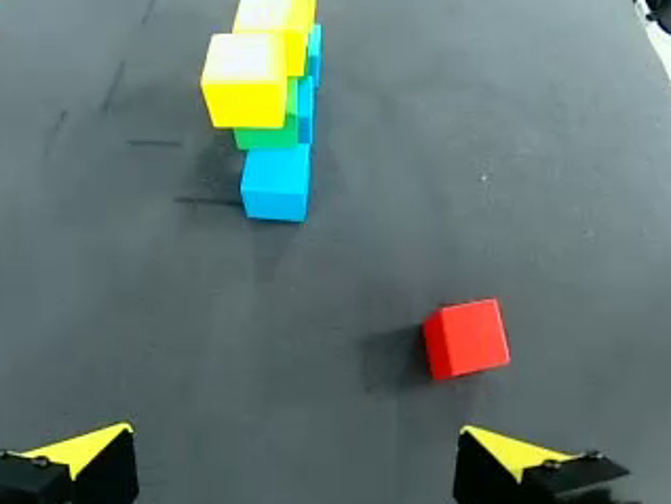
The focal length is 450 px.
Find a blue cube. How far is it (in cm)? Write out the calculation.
Pixel: (277, 178)
Edge pixels: (276, 150), (276, 220)
Size in pixels = 220 - 150 = 70 px
True size ≈ 3.5 cm
Distance = focal length × true size / size in pixels = 450 × 3.5 / 70 = 22.5 cm
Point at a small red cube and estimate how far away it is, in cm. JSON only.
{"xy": [465, 334], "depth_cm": 18.6}
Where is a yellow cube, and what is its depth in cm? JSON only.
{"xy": [243, 81], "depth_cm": 15.7}
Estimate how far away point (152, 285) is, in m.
0.225
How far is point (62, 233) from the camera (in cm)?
23.5
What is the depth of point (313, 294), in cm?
22.2
